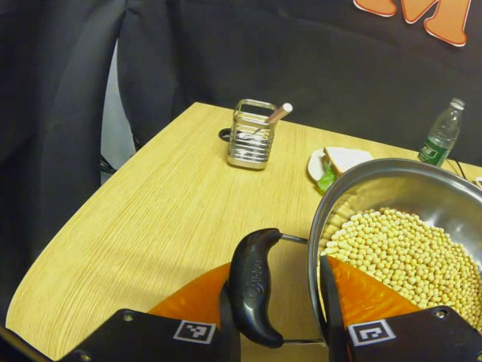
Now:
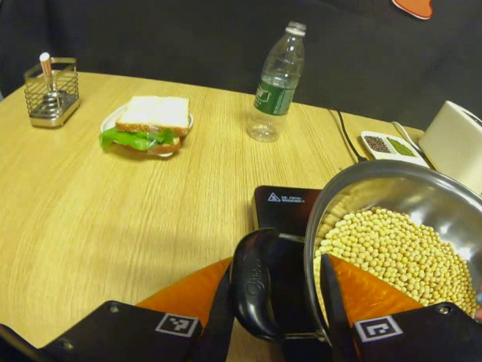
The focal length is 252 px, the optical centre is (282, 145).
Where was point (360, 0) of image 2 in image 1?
[473, 63]
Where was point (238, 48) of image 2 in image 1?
[384, 102]
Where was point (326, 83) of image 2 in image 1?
hidden
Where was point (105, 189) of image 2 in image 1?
hidden
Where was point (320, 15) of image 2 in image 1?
[447, 78]
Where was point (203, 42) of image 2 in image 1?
[355, 94]
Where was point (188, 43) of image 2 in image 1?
[342, 94]
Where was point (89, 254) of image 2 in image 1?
hidden
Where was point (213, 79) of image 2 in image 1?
[359, 127]
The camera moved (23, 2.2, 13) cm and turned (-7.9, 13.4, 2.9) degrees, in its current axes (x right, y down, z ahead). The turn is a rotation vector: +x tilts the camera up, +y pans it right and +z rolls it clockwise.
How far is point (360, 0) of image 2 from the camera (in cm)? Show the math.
In image 1: (473, 63)
Lens distortion: too large to triangulate
Depth ≈ 50.4 cm
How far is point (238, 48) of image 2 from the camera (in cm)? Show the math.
In image 1: (384, 102)
Lens distortion: too large to triangulate
Depth ≈ 57.0 cm
